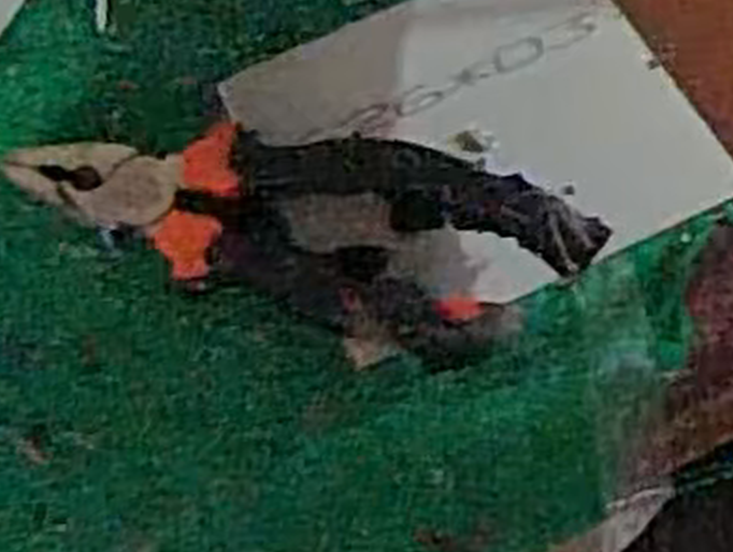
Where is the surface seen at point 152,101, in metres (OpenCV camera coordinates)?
(-0.068, -0.055, 0.416)

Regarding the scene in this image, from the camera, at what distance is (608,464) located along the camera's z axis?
0.41 metres

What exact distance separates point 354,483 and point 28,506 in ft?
0.32

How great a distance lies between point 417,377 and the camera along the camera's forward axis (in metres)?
0.40

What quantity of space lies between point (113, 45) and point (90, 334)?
9.3 cm

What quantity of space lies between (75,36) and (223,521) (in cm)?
15.9

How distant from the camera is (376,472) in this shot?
15.72 inches

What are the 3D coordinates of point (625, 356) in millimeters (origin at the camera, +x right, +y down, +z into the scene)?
(78, 24, 403)

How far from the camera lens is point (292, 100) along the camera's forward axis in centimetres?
41.4

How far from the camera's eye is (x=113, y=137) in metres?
0.41

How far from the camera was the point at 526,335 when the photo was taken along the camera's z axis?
40.3 centimetres

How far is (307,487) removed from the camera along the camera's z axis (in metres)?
0.40

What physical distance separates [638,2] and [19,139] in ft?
0.64

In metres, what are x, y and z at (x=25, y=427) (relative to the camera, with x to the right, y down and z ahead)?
(-0.102, 0.045, 0.397)

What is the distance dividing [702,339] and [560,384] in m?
0.04

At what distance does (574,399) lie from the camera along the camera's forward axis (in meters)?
0.40

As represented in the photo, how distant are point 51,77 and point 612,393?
200 millimetres

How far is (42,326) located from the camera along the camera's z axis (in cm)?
40.2
